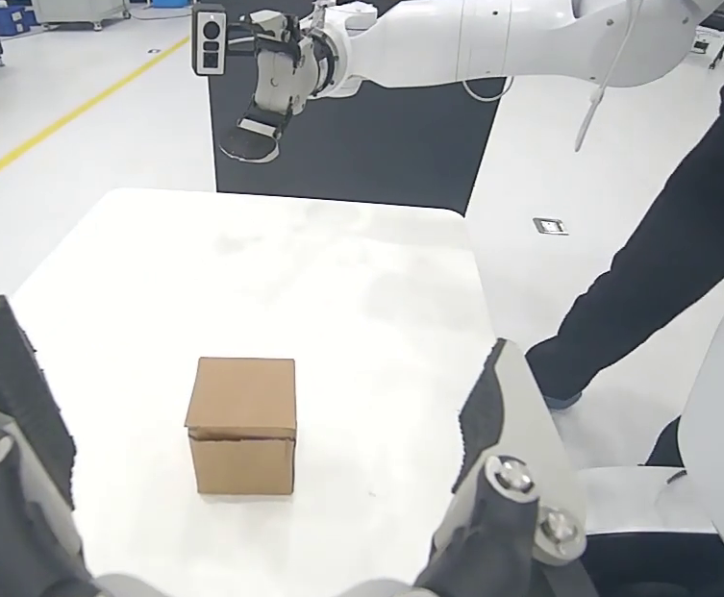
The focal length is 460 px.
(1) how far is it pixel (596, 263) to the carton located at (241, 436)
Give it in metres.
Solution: approximately 1.94 m
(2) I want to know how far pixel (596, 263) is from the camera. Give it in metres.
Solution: approximately 1.99 m
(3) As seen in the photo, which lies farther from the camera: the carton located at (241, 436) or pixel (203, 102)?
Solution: pixel (203, 102)
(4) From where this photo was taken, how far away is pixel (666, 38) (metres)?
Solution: approximately 0.49 m
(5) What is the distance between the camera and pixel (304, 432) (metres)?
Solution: approximately 0.43 m
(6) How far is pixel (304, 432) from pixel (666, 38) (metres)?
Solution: approximately 0.50 m
